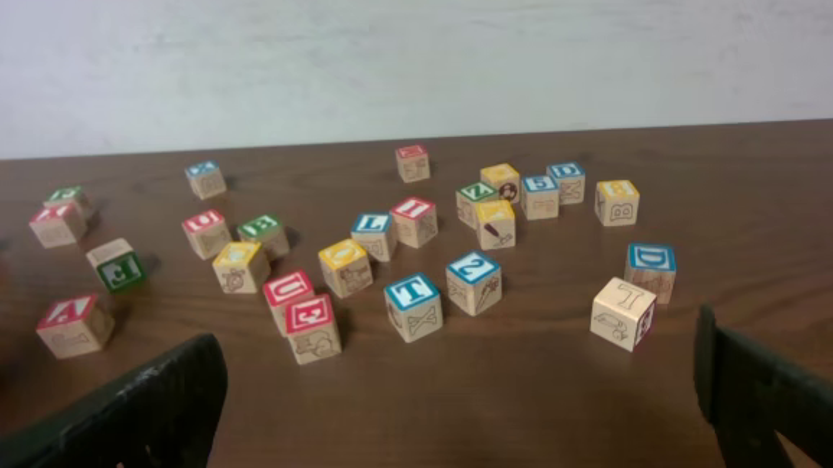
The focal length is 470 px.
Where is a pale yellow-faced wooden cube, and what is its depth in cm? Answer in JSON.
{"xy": [241, 264], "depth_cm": 36.5}
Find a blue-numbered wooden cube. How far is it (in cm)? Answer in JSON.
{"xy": [652, 258], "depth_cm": 33.2}
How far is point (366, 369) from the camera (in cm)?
30.6
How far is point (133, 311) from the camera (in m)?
0.37
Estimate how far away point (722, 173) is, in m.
0.49
